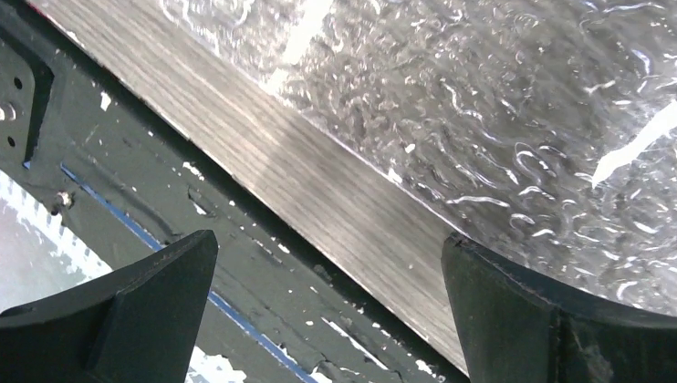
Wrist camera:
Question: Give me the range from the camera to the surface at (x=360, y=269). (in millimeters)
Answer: Approx. 172 mm.

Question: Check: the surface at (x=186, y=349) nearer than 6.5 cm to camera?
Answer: Nope.

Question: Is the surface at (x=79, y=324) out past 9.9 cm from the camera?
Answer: Nope.

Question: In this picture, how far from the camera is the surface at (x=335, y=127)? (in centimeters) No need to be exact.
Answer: Approx. 15 cm.

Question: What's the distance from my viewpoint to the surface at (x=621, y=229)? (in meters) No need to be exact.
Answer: Approx. 0.13 m.

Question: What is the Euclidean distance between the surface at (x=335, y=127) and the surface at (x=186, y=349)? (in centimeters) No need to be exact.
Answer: Approx. 9 cm.

